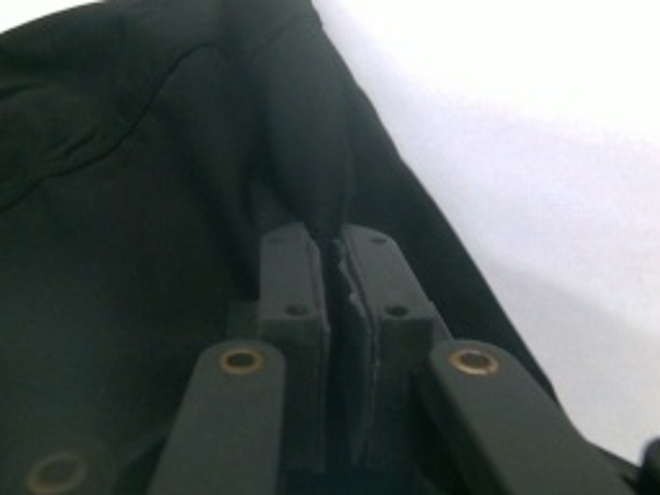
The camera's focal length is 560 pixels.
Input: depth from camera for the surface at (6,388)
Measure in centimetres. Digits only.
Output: 13.9
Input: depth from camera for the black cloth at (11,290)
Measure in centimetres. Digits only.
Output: 15.8
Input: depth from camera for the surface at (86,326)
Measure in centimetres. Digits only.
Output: 15.2
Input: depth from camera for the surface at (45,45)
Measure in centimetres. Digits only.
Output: 19.7
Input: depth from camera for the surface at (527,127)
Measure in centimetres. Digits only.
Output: 17.2
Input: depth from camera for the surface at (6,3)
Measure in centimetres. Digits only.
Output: 22.0
